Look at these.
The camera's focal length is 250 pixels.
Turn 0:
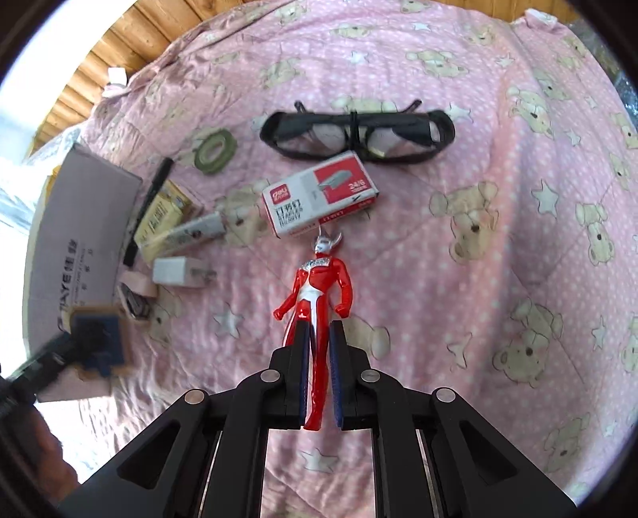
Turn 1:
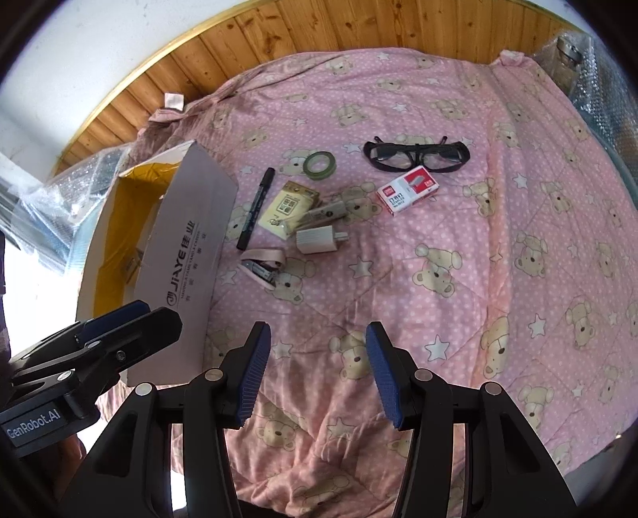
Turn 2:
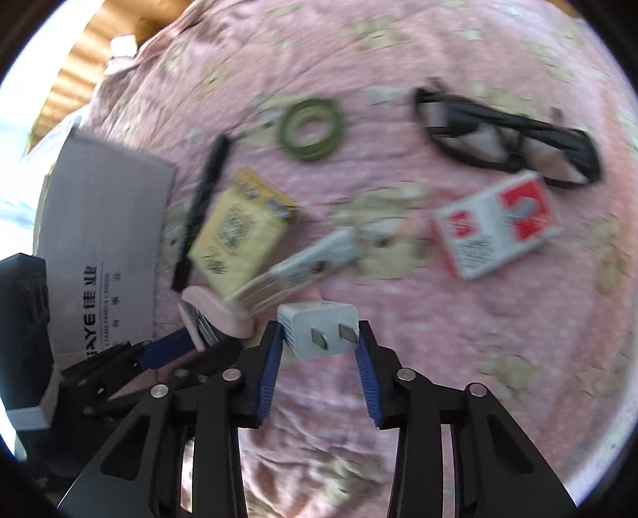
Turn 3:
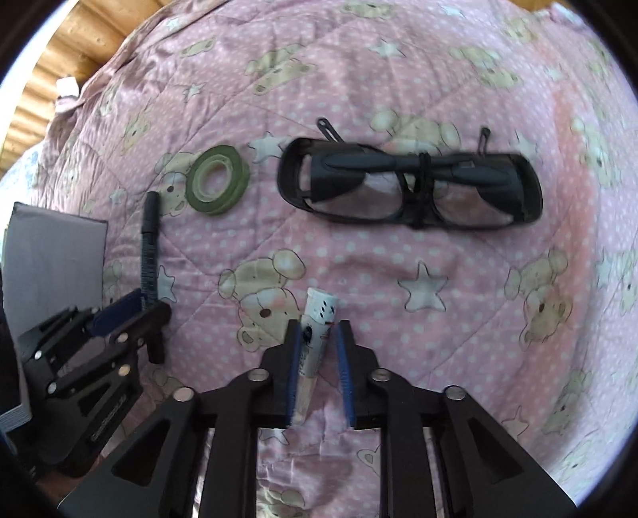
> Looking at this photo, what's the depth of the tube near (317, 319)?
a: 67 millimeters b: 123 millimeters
b
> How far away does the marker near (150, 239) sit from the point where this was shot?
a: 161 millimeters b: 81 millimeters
a
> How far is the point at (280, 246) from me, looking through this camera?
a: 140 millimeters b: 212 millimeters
a
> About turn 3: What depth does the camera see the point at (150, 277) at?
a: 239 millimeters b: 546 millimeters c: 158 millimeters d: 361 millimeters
c
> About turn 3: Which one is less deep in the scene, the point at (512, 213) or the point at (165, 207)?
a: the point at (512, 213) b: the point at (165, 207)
a
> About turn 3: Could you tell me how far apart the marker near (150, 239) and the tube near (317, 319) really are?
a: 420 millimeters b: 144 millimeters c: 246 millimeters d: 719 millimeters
b
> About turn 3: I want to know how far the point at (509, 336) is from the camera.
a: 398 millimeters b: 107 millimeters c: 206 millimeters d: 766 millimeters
b
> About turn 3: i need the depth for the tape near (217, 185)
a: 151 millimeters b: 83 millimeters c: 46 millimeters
a
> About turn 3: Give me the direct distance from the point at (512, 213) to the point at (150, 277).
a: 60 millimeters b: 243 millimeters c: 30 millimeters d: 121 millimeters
b
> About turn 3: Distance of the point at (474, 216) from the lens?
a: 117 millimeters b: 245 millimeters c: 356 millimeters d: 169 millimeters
a
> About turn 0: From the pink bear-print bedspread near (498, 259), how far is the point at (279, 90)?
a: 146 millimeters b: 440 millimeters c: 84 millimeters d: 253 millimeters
d
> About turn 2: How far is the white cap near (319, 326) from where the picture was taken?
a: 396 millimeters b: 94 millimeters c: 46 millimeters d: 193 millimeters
b
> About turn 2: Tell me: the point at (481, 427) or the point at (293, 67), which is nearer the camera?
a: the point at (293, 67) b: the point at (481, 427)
b
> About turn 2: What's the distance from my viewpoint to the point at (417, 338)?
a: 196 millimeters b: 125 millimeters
b
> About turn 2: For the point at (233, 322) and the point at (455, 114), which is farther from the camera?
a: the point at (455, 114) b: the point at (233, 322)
b
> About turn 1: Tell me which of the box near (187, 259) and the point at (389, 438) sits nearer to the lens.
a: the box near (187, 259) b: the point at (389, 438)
b
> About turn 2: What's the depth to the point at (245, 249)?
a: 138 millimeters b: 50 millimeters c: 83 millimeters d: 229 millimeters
a
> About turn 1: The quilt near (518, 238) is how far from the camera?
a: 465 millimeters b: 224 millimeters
b
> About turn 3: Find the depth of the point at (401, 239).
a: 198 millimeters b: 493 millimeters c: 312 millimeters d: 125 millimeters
d
